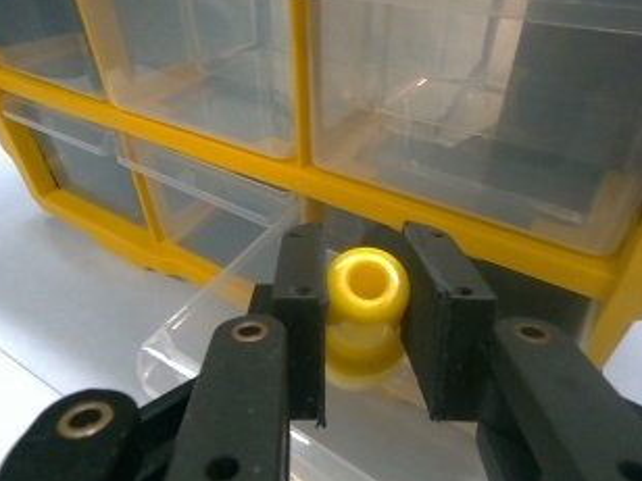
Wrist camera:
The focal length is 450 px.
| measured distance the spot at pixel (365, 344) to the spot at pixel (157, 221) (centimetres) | 23.1 |
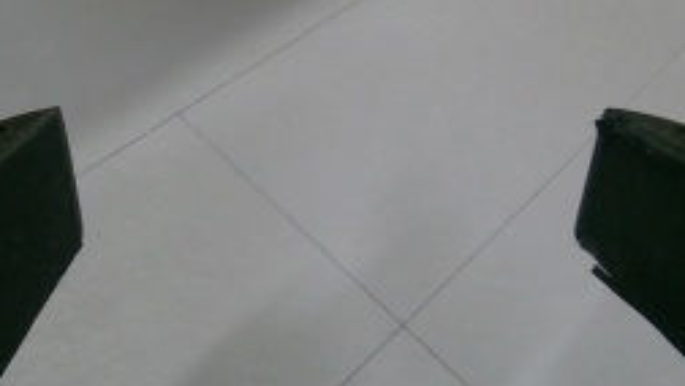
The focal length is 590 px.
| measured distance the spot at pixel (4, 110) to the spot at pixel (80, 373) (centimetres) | 9.0 |
